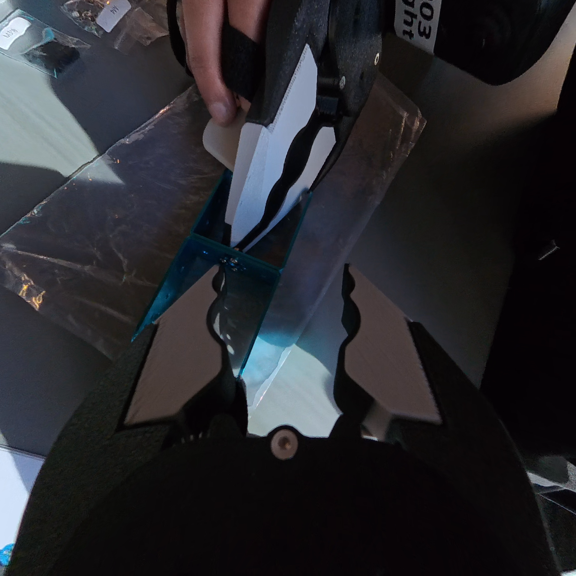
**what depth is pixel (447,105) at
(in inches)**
Close to 9.4 inches.

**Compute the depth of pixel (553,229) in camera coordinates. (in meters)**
0.185 meters, roughly.

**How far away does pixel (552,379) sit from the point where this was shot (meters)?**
Around 0.154 meters.

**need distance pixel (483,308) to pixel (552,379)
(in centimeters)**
I'd say 5.6 centimeters.

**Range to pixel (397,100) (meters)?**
It's 0.227 meters away.

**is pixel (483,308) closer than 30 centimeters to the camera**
Yes

